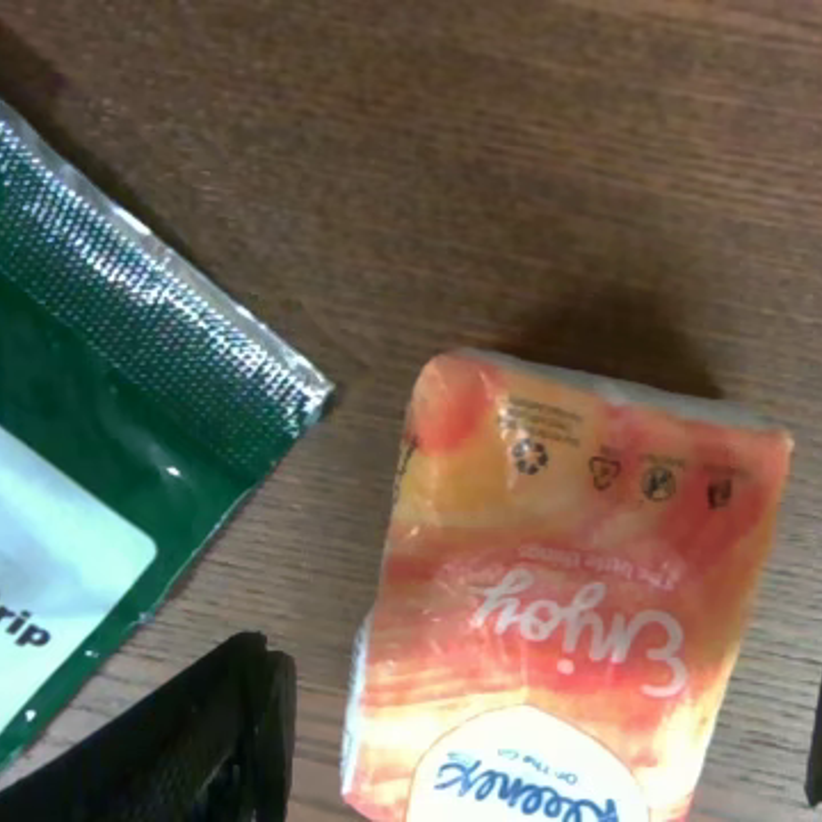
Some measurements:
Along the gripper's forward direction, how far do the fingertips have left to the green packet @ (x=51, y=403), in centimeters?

4.4 centimeters

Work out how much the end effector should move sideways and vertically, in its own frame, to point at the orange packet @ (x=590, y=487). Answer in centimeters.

Right by 1.0 centimeters; up by 2.1 centimeters

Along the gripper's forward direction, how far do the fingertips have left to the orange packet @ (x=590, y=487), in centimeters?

1.2 centimeters

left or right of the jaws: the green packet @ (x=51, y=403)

Left

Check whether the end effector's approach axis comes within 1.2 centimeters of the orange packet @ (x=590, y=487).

No

